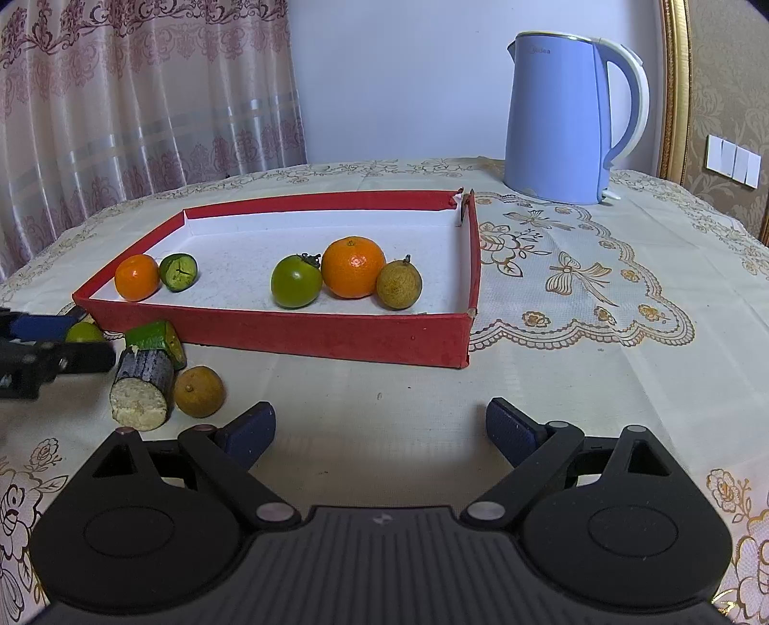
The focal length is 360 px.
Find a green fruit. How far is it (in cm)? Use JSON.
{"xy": [297, 281], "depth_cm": 21.3}
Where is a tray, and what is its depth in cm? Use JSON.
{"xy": [236, 242], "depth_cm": 32.7}
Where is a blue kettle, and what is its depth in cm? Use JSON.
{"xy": [559, 155], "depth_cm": 36.4}
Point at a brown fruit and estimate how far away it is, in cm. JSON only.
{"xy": [198, 389], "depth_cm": 15.0}
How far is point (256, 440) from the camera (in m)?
0.108
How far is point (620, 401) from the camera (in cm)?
14.8
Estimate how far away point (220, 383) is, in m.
0.161
